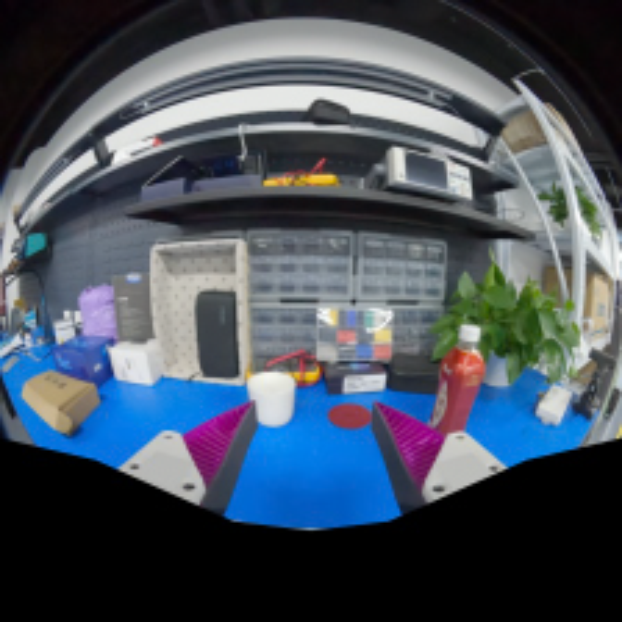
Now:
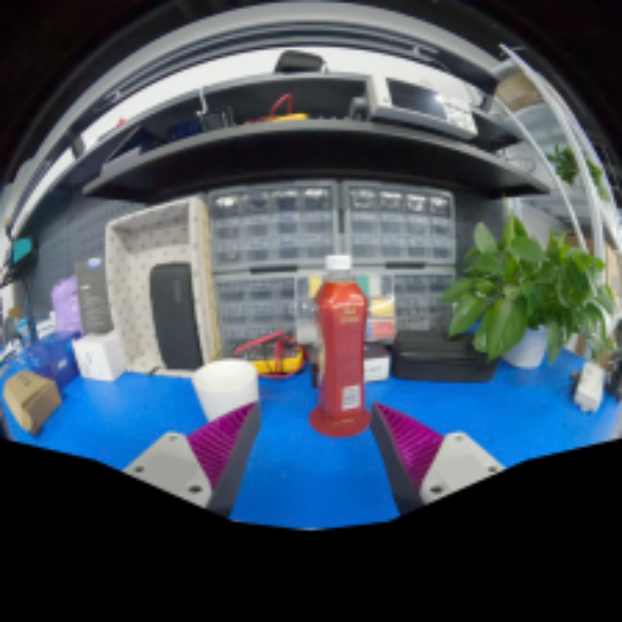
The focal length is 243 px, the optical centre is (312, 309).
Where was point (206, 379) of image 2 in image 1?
[255, 385]
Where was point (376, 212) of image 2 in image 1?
[383, 259]
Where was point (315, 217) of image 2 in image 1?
[334, 261]
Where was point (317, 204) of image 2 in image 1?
[337, 250]
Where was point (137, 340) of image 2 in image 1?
[173, 349]
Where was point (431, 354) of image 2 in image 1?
[418, 372]
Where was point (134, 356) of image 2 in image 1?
[170, 364]
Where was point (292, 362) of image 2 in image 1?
[312, 375]
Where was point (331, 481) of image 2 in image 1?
[347, 456]
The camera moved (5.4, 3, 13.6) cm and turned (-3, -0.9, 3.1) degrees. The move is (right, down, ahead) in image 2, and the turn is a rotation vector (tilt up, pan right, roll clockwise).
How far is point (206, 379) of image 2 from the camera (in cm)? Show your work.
Match in image 1: (255, 385)
Lens distortion: too large to triangulate
Depth ≈ 30.9 cm
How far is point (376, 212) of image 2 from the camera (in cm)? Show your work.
Match in image 1: (383, 259)
Lens distortion: too large to triangulate
Depth ≈ 47.4 cm
